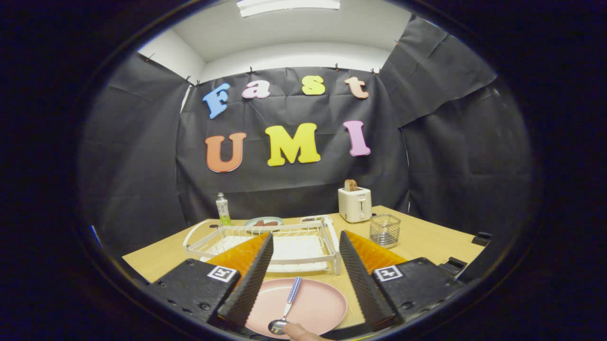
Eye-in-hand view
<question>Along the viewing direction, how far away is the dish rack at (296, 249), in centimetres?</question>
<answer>About 42.5 cm.</answer>
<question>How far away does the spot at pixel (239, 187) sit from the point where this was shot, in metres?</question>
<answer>I'd say 0.948 m.</answer>
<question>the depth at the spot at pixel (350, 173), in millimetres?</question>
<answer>About 1020 mm from the camera.</answer>
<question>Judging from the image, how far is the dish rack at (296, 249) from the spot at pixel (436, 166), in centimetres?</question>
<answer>Roughly 97.2 cm in a straight line.</answer>
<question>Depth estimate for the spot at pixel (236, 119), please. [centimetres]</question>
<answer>Approximately 96.9 cm.</answer>
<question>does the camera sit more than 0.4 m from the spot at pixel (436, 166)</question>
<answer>Yes.</answer>
